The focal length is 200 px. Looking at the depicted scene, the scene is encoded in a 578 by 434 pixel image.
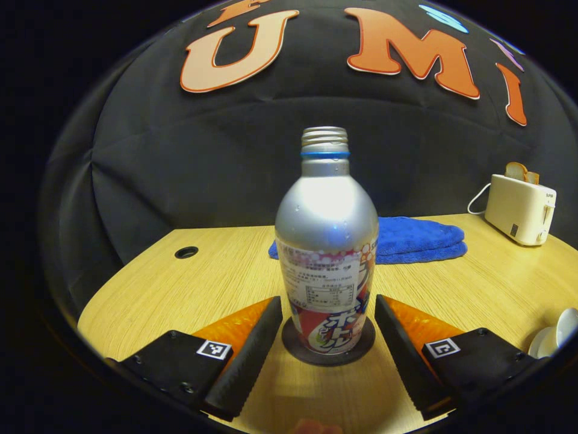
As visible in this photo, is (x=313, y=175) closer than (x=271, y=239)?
Yes

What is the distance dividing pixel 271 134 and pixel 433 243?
37.7cm

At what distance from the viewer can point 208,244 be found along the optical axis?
39.9 cm

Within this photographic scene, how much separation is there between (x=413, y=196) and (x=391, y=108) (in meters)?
0.245

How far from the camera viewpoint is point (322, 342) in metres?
0.114

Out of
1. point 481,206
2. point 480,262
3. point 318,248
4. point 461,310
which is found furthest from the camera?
point 481,206

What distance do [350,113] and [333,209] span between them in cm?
34.3

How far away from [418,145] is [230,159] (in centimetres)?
41.5

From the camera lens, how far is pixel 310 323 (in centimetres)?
10.8

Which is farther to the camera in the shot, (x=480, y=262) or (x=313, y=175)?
(x=480, y=262)

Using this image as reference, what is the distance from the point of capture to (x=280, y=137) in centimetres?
36.0

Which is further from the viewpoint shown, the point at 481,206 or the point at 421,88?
the point at 481,206

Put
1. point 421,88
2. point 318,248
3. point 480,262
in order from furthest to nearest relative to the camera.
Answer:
1. point 421,88
2. point 480,262
3. point 318,248

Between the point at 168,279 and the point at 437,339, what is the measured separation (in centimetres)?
36.1

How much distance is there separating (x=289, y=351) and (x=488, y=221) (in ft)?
1.933

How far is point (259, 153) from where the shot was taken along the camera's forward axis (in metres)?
0.379

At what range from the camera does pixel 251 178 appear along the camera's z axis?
40.7 cm

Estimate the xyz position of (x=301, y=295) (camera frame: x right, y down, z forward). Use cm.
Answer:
(0.6, 5.1, 10.3)

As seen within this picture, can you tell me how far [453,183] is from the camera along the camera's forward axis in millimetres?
354

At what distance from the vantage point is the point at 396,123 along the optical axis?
31.5 cm

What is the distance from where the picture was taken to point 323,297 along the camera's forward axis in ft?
0.314

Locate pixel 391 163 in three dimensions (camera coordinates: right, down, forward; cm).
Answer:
(21.9, -13.7, 36.3)

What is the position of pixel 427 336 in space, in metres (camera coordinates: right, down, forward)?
(0.071, 0.075, 0.065)
